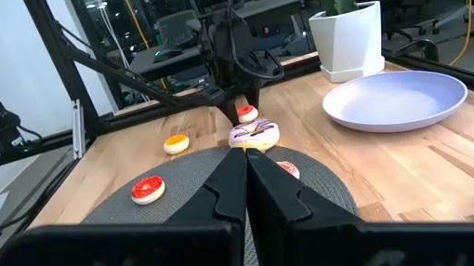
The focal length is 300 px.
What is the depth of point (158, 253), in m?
0.036
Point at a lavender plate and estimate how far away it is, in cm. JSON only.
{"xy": [392, 101], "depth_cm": 49.2}
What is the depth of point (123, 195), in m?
0.468
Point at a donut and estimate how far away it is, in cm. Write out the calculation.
Position in the image: (256, 135)
Edges: (229, 135), (279, 135)
Size in pixels = 279 − 229 = 50 px
Real size ≈ 7.9 cm
Distance = focal length × real size / size in pixels = 300 × 7.9 / 50 = 47.4 cm
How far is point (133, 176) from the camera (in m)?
0.525
